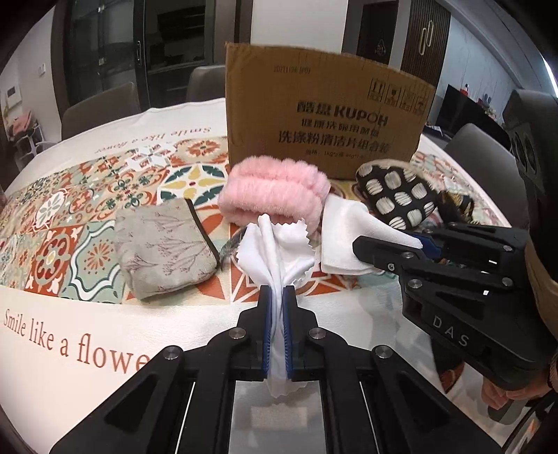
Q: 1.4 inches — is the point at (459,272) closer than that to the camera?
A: no
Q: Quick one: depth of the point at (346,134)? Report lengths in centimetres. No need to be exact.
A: approx. 20 centimetres
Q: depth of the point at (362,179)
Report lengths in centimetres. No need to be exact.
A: approx. 22 centimetres
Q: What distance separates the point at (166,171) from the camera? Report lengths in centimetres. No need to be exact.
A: approx. 25 centimetres
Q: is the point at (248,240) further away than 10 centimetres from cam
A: yes
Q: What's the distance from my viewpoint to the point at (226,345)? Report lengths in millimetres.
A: approx. 72 millimetres
